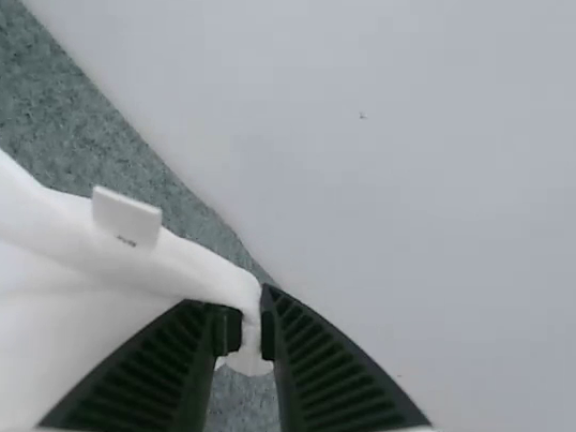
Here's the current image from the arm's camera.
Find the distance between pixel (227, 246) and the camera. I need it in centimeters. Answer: Close to 34 cm.
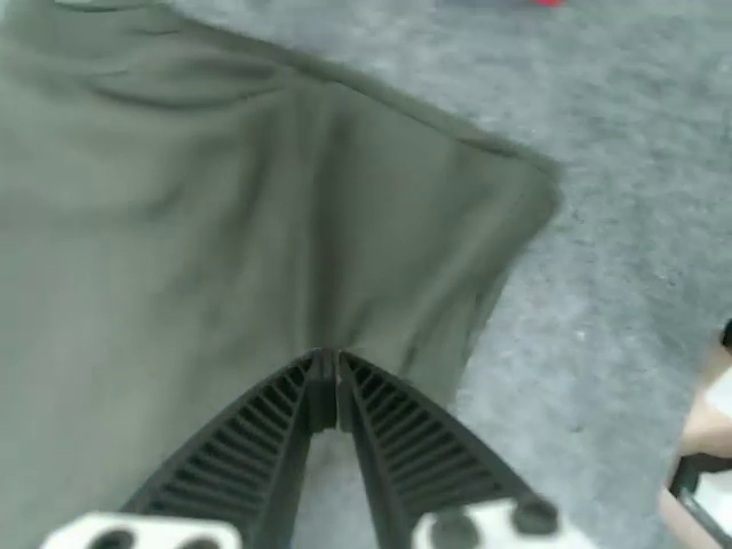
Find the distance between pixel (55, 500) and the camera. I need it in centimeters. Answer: Close to 21 cm.
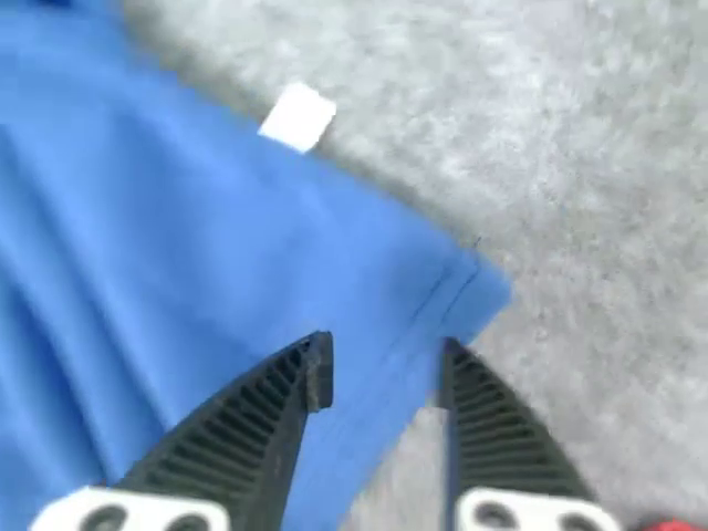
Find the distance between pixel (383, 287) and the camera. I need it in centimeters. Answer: Close to 15 cm.
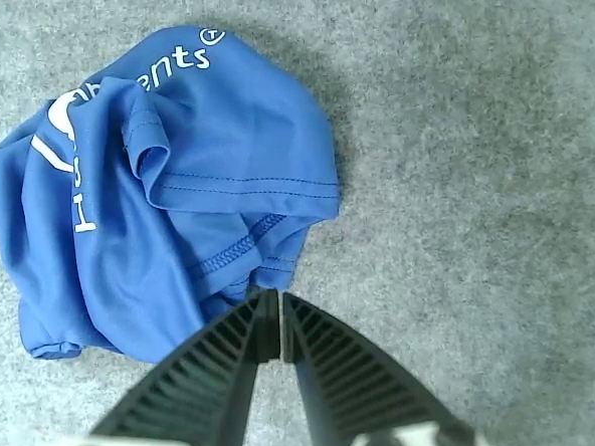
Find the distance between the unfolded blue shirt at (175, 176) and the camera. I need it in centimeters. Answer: Close to 21 cm.
